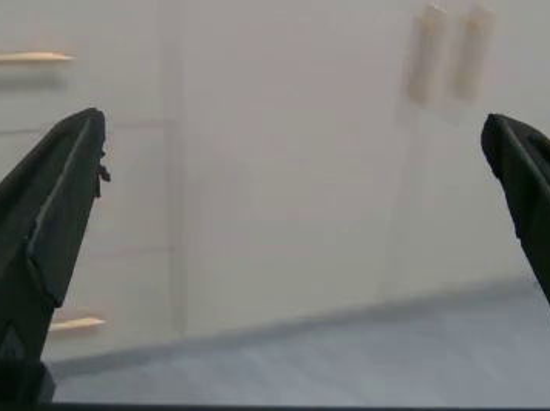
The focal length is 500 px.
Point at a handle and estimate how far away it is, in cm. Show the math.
Position in the image: (424, 57)
Edge pixels: (415, 104), (435, 4)
Apparent span = √((435 − 415)² + (104 − 4)²) = 102 px
Real span ≈ 17.6 cm
Distance = focal length × real span ÷ apparent span = 500 × 17.6 ÷ 102 = 86.3 cm
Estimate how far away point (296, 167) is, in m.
0.890
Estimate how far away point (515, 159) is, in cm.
11.5
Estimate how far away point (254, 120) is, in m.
0.817
